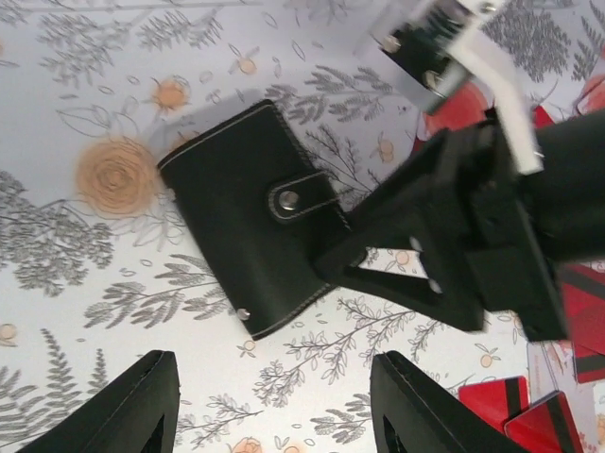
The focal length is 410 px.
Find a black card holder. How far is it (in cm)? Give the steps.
Location: (257, 205)
Edges: (213, 128), (314, 301)
Size in the image = √((314 − 213)² + (301 − 128)²) = 200 px
Physical size ≈ 10.5 cm
Depth = focal length × physical size ÷ size in the image = 410 × 10.5 ÷ 200 = 21.5 cm
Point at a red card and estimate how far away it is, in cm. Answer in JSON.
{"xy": [496, 398], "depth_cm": 26.1}
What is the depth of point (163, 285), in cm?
21.4
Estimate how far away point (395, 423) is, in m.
0.078
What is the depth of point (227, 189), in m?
0.209
